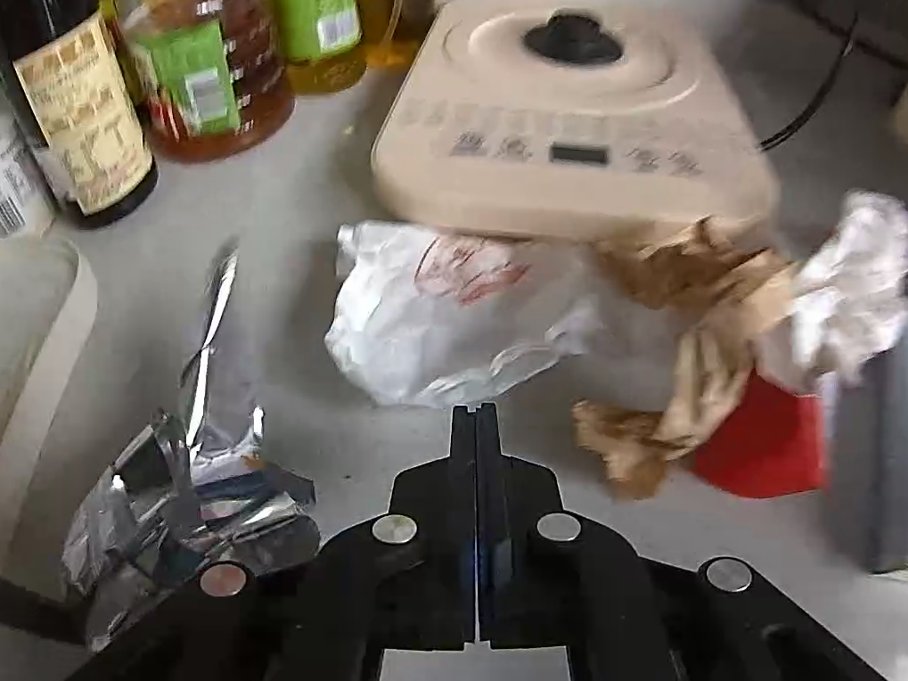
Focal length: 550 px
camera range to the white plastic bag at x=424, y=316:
7.0 inches
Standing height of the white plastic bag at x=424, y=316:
1.1 inches
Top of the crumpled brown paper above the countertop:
2.4 inches
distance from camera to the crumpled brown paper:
4.9 inches
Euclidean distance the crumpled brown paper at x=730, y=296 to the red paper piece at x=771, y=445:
1.8 inches
